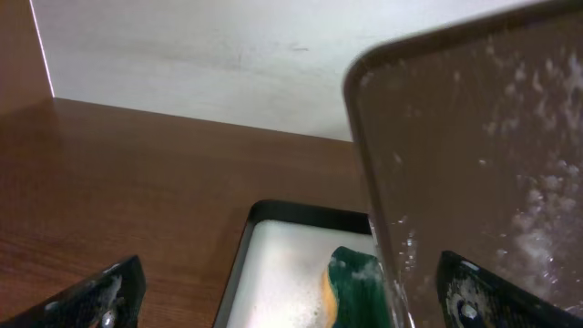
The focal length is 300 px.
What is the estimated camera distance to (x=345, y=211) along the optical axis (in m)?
0.34

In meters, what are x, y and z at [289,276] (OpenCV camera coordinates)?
(-0.003, 0.111, 0.293)

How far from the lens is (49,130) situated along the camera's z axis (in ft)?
1.65

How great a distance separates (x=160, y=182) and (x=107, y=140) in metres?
0.17

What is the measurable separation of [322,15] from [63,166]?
47.4 cm

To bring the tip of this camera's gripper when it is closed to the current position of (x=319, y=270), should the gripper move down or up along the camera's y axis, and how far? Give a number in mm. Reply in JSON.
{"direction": "down", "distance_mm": 75}

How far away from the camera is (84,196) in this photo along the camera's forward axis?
36.9 cm

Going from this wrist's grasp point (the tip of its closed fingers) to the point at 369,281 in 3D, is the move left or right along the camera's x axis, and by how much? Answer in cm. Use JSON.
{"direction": "right", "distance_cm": 7.1}

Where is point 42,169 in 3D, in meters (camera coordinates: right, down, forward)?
(-0.347, 0.006, 0.406)

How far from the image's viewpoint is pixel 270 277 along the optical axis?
29.0 centimetres

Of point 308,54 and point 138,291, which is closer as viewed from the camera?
point 138,291

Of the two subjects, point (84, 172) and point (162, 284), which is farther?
point (84, 172)

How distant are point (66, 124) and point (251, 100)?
13.34 inches

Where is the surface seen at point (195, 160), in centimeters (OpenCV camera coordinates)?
(-15.6, -0.6, 47.8)

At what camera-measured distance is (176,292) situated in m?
0.27

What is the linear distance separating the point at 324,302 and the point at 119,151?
15.62 inches

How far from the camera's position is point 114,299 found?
80 mm

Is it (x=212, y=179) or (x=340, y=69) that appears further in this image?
(x=340, y=69)

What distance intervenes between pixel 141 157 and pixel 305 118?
0.31 m

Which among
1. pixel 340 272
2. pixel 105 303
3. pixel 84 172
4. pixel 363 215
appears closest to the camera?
pixel 105 303

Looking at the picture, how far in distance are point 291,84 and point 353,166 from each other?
0.20 meters

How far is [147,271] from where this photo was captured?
0.29 meters

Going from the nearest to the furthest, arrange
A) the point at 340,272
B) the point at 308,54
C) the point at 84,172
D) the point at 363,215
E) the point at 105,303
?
the point at 105,303 → the point at 340,272 → the point at 363,215 → the point at 84,172 → the point at 308,54

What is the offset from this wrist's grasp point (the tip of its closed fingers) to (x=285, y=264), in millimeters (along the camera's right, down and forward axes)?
(-6, 70, 210)

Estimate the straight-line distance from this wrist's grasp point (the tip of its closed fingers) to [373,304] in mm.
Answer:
186

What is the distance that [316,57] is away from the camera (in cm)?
55.2

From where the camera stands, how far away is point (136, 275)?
91 mm
